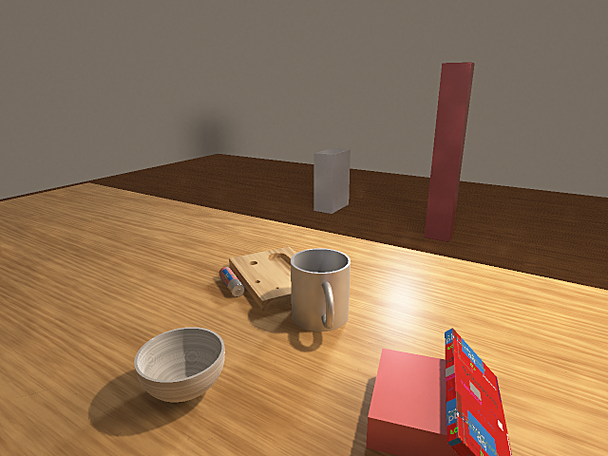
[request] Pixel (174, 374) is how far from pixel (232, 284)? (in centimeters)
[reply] roughly 18.7 cm
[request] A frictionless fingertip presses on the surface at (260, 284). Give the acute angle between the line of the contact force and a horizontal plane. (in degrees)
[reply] roughly 88°
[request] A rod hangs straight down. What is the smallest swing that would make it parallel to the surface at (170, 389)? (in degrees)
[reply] roughly 6°
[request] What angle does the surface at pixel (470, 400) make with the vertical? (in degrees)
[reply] roughly 44°
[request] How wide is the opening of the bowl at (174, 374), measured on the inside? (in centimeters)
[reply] roughly 8.4 cm
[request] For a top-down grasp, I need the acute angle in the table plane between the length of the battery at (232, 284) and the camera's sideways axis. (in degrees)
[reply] roughly 63°
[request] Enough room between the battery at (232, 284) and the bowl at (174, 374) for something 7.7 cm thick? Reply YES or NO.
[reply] YES
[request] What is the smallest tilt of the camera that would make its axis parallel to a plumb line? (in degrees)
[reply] roughly 70°
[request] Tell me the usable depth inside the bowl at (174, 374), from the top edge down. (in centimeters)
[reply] roughly 4.4 cm
